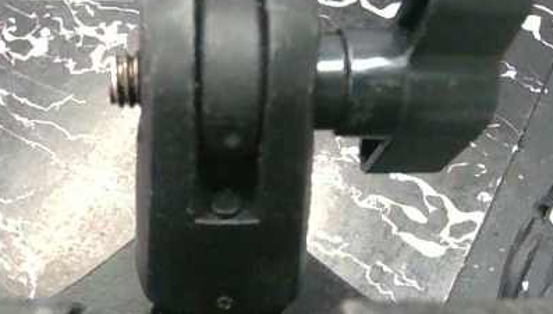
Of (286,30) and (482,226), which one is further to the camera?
(482,226)

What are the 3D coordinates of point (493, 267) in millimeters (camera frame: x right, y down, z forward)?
(121, 61, 352)

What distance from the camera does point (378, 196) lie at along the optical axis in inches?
14.39

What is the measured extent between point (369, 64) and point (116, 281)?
0.157 feet

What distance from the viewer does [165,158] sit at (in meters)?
0.06

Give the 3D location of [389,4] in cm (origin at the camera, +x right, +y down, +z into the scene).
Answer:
(7.9, -10.7, 42.6)

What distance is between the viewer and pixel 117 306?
0.07 metres

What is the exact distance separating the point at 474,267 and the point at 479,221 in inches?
1.06

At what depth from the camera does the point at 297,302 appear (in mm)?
78

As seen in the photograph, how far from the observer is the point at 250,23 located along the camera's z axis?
57 mm

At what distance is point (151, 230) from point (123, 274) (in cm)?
3.0

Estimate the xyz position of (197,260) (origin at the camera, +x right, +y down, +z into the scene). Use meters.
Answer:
(-0.009, 0.011, 0.064)

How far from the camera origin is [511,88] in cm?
39.5

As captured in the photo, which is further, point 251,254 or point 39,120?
point 39,120

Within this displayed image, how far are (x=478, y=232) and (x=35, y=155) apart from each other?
0.28 m

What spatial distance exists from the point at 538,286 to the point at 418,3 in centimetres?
32.1

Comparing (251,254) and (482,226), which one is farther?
(482,226)

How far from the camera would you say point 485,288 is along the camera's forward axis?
347 mm

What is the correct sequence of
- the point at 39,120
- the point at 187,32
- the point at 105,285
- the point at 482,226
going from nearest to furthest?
the point at 187,32, the point at 105,285, the point at 482,226, the point at 39,120

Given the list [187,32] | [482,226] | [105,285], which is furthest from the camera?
[482,226]

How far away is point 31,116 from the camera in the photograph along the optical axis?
0.39 metres

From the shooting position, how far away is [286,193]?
61 mm
